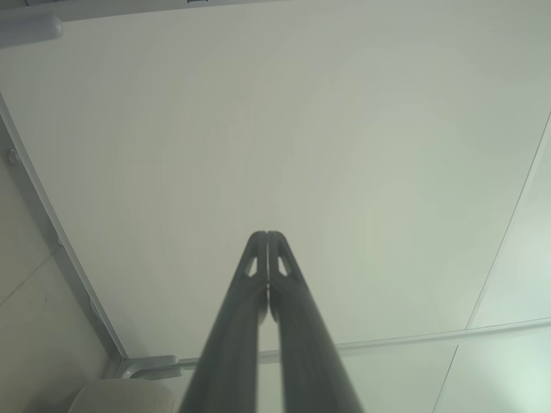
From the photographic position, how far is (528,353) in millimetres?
1009

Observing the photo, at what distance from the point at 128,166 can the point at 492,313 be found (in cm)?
119.1

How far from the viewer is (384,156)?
0.66 m

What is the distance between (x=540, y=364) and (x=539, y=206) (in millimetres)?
805

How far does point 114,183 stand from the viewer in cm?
63.7

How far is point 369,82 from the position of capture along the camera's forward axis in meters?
0.58

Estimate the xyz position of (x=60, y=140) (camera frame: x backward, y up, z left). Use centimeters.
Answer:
(-58.4, 14.2, 45.8)

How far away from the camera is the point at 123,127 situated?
1.911ft

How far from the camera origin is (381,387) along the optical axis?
3.430 feet

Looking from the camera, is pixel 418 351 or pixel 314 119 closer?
pixel 314 119

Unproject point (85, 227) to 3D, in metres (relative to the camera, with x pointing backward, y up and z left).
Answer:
(-0.682, -0.052, 0.472)

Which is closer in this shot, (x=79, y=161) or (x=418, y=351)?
(x=79, y=161)

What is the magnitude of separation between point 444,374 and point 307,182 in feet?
3.22

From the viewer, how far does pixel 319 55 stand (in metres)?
0.55

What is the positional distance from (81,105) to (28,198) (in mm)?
315

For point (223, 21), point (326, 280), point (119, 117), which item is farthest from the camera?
point (326, 280)

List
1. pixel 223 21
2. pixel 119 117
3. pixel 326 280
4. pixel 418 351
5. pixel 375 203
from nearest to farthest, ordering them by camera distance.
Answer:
pixel 223 21 < pixel 119 117 < pixel 375 203 < pixel 326 280 < pixel 418 351

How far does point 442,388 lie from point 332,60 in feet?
4.21

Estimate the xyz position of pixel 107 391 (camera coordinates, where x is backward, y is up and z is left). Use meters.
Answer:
(-0.605, -0.427, 0.388)

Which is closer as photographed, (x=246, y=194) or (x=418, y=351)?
(x=246, y=194)

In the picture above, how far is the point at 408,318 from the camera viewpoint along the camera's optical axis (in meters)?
0.90

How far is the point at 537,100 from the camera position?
610 mm

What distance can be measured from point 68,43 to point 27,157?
0.27 metres
